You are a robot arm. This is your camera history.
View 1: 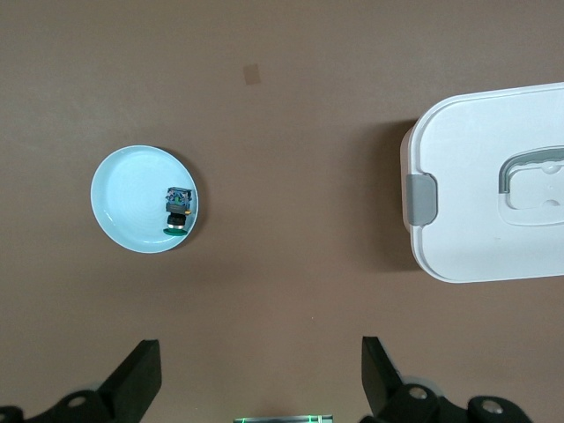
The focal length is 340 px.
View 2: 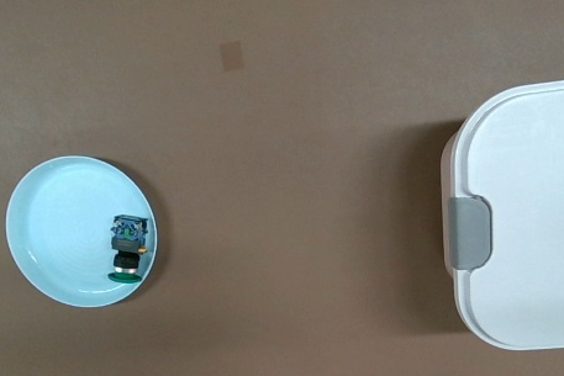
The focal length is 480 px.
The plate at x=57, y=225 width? roughly 18.6 cm
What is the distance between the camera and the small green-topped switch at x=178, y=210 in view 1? 56.4 cm.
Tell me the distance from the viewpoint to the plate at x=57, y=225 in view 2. Its depth is about 59.0 cm.
